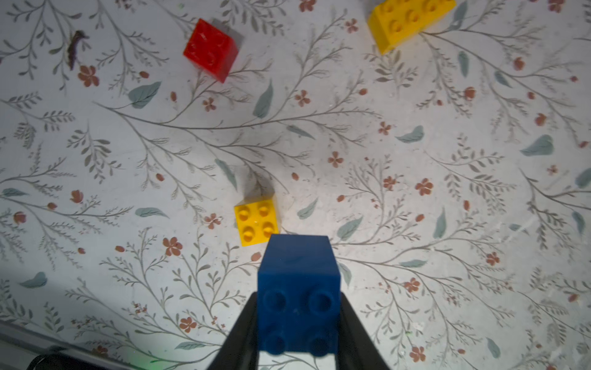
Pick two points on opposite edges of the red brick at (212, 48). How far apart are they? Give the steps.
Actual span: about 3.3 cm
Edges: (200, 68), (223, 32)
Span in pixels = sqrt((223 - 200)^2 + (68 - 32)^2) = 43 px
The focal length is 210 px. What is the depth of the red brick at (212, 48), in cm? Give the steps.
Depth = focal length * actual span / span in pixels = 210 * 3.3 / 43 = 16.1 cm
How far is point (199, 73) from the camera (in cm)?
19.1
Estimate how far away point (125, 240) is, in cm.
20.2
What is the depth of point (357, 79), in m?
0.196
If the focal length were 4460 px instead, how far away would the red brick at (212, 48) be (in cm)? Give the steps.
Depth = focal length * actual span / span in pixels = 4460 * 3.3 / 43 = 342.3 cm
